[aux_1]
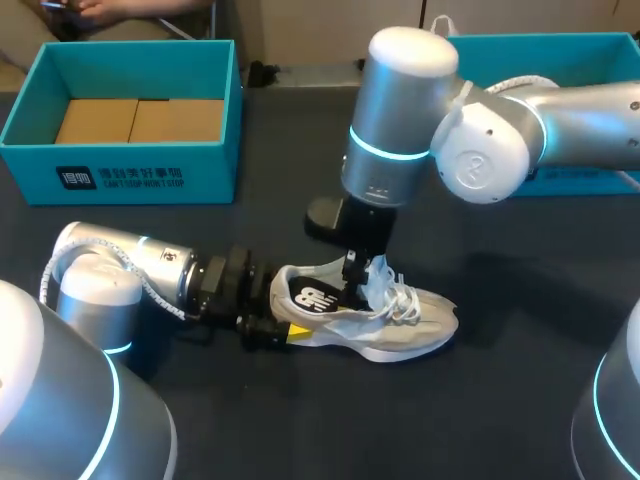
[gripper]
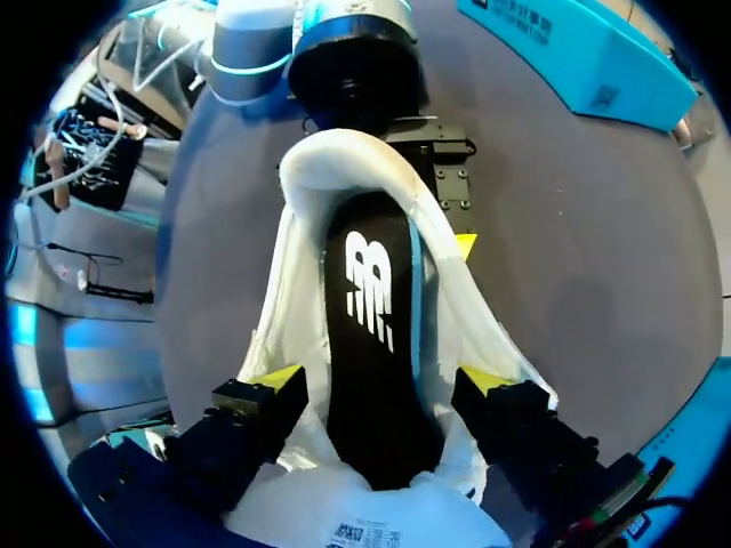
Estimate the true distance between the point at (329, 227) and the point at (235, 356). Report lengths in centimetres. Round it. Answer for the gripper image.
18 cm
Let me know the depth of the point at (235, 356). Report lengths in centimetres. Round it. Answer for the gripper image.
21 cm
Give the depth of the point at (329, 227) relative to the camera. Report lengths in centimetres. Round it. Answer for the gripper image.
12 cm
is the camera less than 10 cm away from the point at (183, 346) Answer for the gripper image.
no
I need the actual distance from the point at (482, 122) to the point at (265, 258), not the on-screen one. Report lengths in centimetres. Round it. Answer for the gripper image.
25 cm
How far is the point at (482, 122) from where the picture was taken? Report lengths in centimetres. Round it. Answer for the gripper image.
18 cm
